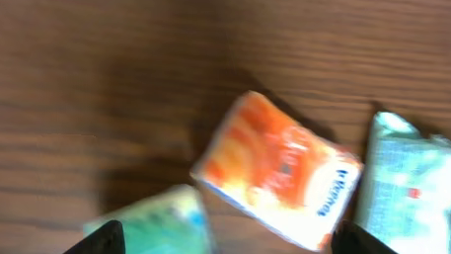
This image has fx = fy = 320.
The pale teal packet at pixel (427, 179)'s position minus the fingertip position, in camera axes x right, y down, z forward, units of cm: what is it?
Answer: (11.3, -0.4, 8.3)
